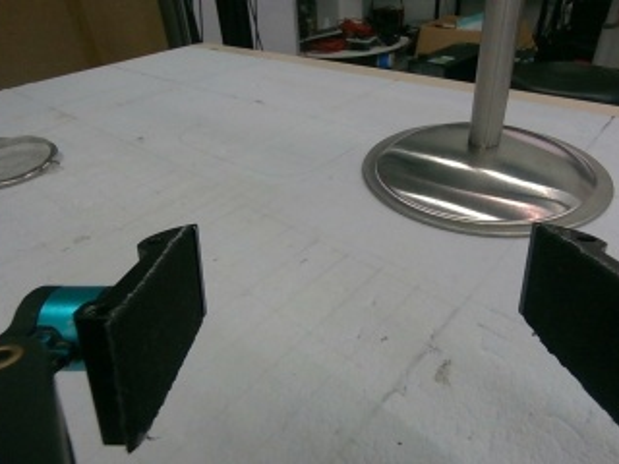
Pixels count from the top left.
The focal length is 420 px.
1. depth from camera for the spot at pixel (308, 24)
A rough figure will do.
324 cm
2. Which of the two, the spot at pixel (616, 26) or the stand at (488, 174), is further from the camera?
the spot at pixel (616, 26)
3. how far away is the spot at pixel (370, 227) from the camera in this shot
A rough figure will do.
22 cm
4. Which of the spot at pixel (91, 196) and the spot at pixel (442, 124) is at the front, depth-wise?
the spot at pixel (91, 196)
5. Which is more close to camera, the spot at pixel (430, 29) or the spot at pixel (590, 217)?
the spot at pixel (590, 217)
